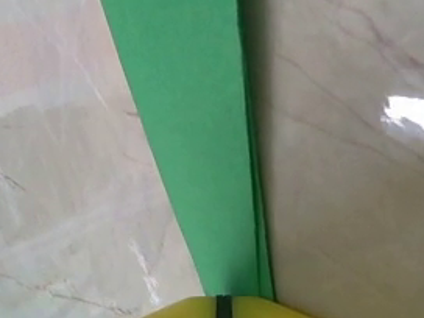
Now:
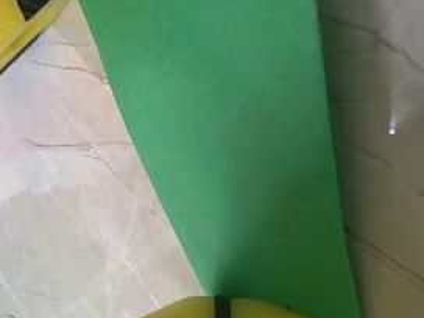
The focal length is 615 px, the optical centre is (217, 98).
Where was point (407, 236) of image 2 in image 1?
out of view
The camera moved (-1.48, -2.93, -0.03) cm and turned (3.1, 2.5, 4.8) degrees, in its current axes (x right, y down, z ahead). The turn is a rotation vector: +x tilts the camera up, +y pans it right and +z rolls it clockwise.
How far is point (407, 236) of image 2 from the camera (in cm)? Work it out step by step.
In image 1: out of view, so can't triangulate
Depth by eye: about 6.6 cm
